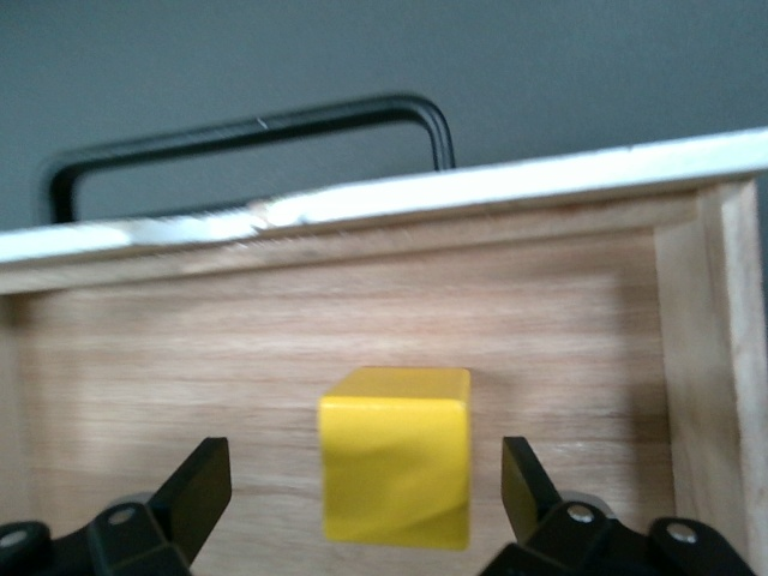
Which 3D move takes the handle at (x=396, y=107) to the yellow block at (x=393, y=423), stated as camera left/right, up/down and forward/back distances? (Unit: cm) -> 0.1 left, 10.2 down, 1.5 back
Given a 11 cm finger opening, is the yellow block at (x=393, y=423) too wide? (Y/N) -> N
